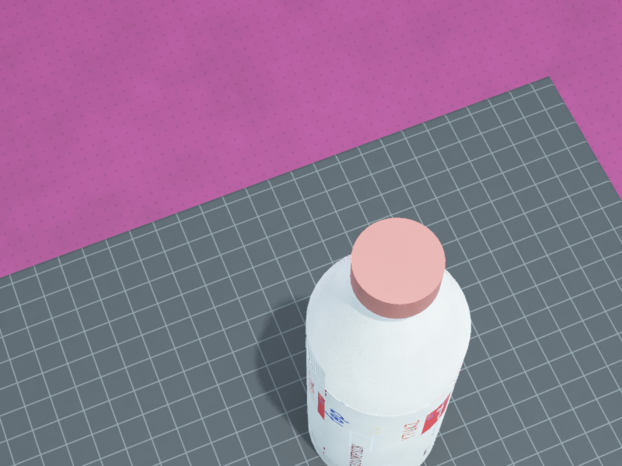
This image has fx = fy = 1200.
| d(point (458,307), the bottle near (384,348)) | 1.4 inches |
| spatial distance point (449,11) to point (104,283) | 36.2 inches |
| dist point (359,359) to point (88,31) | 42.0 inches |
